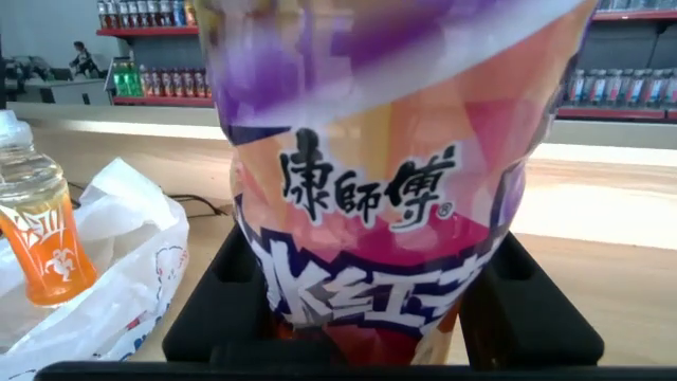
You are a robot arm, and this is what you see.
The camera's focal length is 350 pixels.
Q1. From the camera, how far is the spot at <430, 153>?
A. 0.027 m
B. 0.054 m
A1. B. 0.054 m

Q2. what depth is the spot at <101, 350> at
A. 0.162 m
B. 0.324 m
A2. B. 0.324 m

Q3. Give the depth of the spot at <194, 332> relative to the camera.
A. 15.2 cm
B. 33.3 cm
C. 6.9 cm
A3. C. 6.9 cm

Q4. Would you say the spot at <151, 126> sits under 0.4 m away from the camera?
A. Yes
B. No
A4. B. No

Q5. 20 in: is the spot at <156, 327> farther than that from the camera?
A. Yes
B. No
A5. B. No

